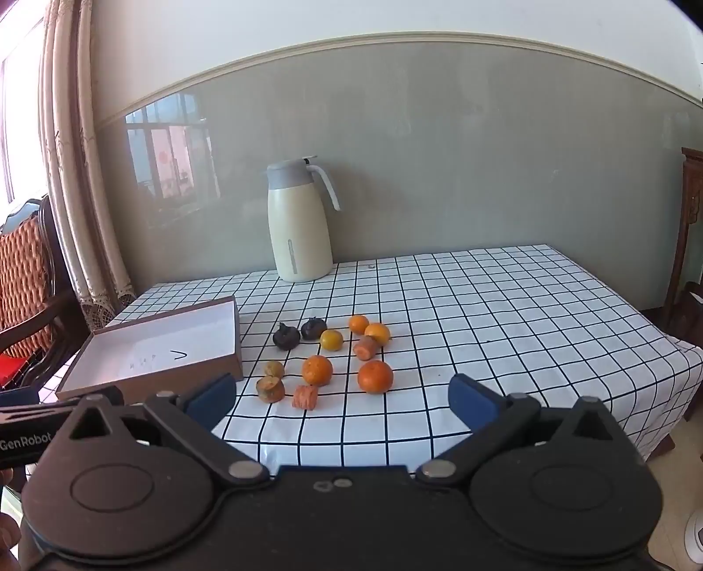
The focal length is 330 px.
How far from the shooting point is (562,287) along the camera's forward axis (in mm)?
542

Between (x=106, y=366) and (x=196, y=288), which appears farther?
(x=196, y=288)

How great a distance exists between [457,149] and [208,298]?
0.683 metres

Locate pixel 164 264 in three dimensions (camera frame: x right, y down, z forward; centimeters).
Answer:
(-52.9, -10.2, 85.7)

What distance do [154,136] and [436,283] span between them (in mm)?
817

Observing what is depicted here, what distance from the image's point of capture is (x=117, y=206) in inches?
31.00

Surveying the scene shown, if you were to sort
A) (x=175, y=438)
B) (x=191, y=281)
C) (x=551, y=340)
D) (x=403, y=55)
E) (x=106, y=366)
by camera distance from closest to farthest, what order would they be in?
(x=175, y=438)
(x=551, y=340)
(x=106, y=366)
(x=403, y=55)
(x=191, y=281)

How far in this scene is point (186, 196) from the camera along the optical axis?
2.539 feet

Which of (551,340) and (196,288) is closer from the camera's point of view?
(551,340)

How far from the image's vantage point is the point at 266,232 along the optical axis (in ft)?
2.642

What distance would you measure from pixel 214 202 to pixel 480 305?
2.218ft

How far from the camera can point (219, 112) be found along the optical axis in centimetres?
68.1

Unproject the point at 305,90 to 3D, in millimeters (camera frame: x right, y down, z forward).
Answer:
(-94, -489, 653)

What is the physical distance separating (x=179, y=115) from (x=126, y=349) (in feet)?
1.968

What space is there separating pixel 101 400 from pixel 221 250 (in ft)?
2.687

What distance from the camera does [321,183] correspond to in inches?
28.18

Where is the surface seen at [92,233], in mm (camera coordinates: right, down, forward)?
(-734, -192, 728)

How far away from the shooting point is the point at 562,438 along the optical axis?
0.060 metres

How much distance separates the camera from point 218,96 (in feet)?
2.171

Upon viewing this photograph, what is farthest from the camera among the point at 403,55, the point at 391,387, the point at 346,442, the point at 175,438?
the point at 403,55

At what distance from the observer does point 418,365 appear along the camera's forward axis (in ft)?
1.380

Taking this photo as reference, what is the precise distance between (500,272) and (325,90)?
22.46 inches

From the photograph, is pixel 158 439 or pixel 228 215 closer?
pixel 158 439
